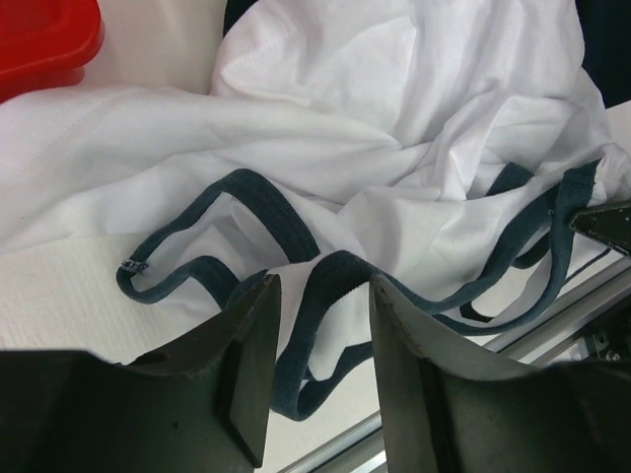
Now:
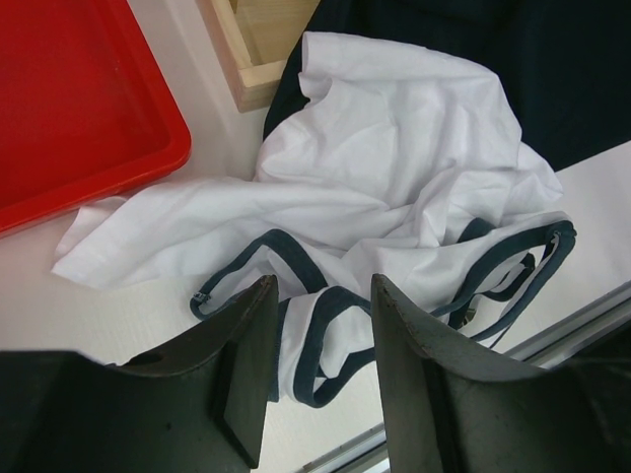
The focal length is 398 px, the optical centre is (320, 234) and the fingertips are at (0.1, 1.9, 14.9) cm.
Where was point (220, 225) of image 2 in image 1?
[159, 162]
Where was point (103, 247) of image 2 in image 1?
out of view
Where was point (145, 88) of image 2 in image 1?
out of view
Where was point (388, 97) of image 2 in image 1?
out of view
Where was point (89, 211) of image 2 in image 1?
out of view
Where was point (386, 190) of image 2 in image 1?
[396, 120]
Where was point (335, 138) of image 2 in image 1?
[334, 36]
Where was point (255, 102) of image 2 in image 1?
out of view
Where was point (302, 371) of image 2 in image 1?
[283, 375]
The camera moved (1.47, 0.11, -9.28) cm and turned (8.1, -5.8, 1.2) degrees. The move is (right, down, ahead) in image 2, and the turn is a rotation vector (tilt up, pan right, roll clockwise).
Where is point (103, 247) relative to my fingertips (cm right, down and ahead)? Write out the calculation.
In image 1: out of view, so can't triangulate
Depth by eye ~ 27.0 cm
Right of the camera ~ -14.9 cm
Down from the camera ~ 0.9 cm
Offset = (right, down, depth) - fingertips = (-14.9, 0.9, 27.0) - (0.1, 1.9, 14.9) = (-15.0, -1.0, 12.1) cm
Between the fingers? no
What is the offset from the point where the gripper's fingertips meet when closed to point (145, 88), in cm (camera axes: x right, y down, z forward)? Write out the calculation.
In image 1: out of view, so can't triangulate
Depth by eye ~ 27.4 cm
Right of the camera ~ -12.2 cm
Down from the camera ~ -10.1 cm
Offset = (right, down, depth) - fingertips = (-12.2, -10.1, 27.4) - (0.1, 1.9, 14.9) = (-12.3, -12.0, 12.5) cm
Between the fingers? no
